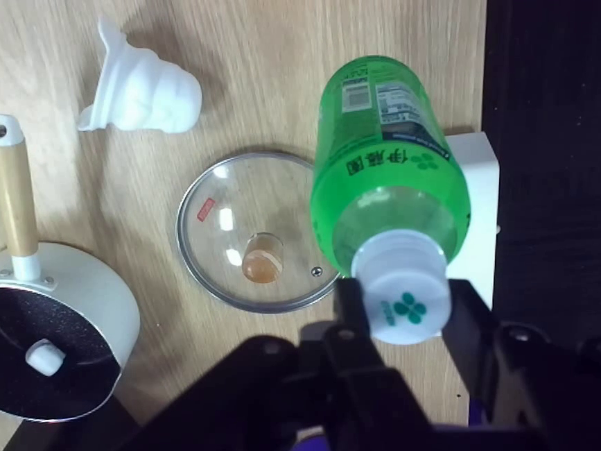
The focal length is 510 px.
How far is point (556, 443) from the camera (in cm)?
8.4
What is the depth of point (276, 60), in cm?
40.9
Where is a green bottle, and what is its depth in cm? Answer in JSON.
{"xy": [387, 131], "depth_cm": 19.1}
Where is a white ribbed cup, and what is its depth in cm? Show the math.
Position in the image: (155, 90)
Edges: (100, 76), (202, 96)
Apparent size = √((202 - 100)² + (96 - 76)²) = 104 px
Physical size ≈ 7.4 cm
Distance from the camera = focal length · physical size / apparent size = 510 · 7.4 / 104 = 36.3 cm
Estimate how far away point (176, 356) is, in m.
0.570
